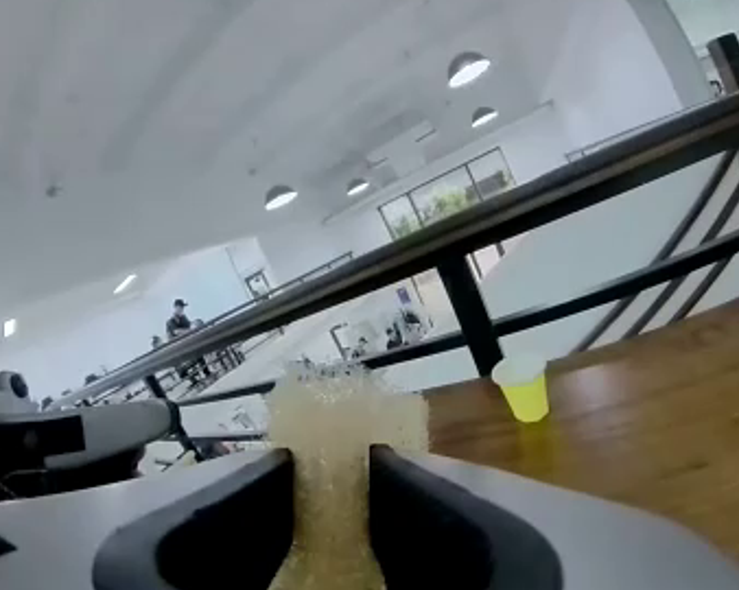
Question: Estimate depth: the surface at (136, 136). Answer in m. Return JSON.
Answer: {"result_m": 3.15}

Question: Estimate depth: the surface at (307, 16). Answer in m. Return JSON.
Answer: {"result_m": 2.99}

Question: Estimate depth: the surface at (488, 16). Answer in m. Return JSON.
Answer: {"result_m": 3.63}

